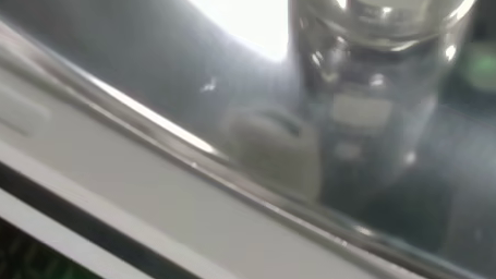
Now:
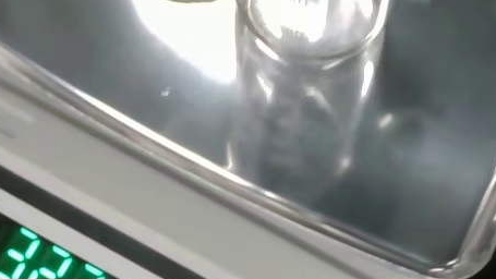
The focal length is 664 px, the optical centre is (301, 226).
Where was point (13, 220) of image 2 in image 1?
[28, 233]
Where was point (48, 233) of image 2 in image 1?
[70, 250]
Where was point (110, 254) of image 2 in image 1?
[141, 276]
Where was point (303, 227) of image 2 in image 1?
[382, 256]
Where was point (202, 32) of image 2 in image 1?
[255, 4]
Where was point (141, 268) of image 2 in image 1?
out of view
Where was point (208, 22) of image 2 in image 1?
out of view
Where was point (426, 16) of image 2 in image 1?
out of view
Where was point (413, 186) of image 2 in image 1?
out of view
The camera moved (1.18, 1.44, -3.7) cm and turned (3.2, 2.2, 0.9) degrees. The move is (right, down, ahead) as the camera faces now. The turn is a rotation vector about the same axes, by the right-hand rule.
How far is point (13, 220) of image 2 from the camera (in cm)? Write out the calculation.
In image 1: (28, 233)
Lens distortion: small
Without the rotation = (28, 233) rotated by (-3.2, -2.2, -0.9) degrees = (-3, 275)
Parallax in y = 275 - 220 = 55 px
Pixels from centre = 275 - 226 = 49 px
Depth = (focal length · move down - pixels from centre · move ahead) / parallax = (664 · 1.44 - 49 · (-3.7)) / 55 = (956.16 - (-181.3)) / 55 = 1137.46 / 55 = 20.7 cm
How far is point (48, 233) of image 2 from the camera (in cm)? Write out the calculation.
In image 1: (70, 250)
Lens distortion: small
Without the rotation = (70, 250) rotated by (-3.2, -2.2, -0.9) degrees = (41, 292)
Parallax in y = 292 - 233 = 59 px
Pixels from centre = 292 - 226 = 66 px
Depth = (focal length · move down - pixels from centre · move ahead) / parallax = (664 · 1.44 - 66 · (-3.7)) / 59 = (956.16 - (-244.2)) / 59 = 1200.36 / 59 = 20.3 cm
